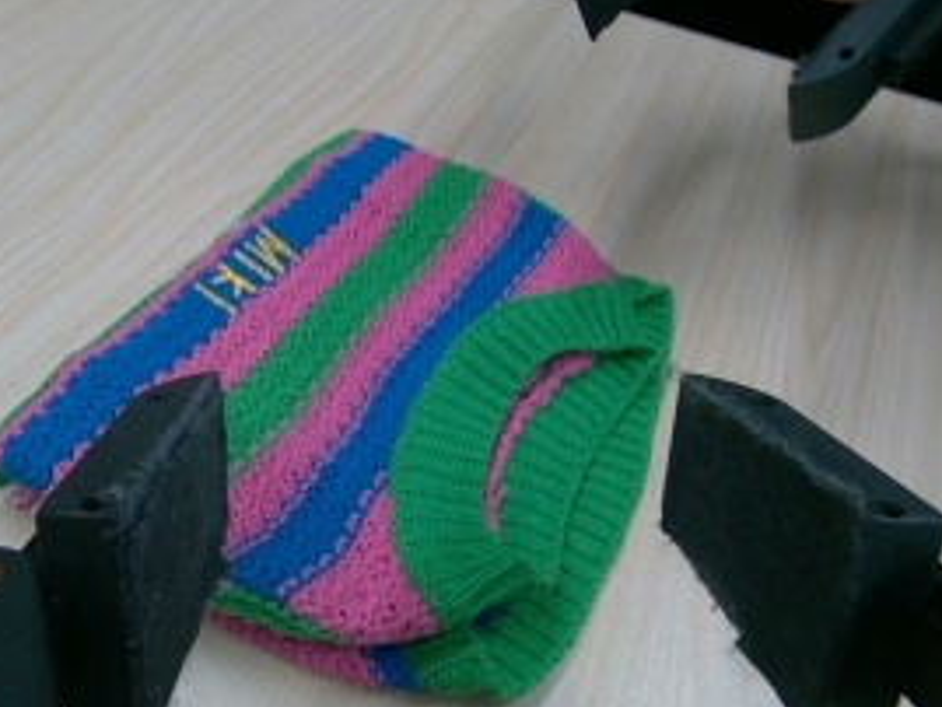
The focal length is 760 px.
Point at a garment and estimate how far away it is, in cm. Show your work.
Pixel: (376, 393)
Opposite edges: (168, 283), (614, 554)
Apparent size = sqrt((614 - 168)^2 + (554 - 283)^2) = 522 px
True size ≈ 13.3 cm
Depth = focal length * true size / apparent size = 760 * 13.3 / 522 = 19.4 cm
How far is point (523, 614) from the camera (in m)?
0.172
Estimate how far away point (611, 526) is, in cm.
18.9
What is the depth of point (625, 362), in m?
0.217
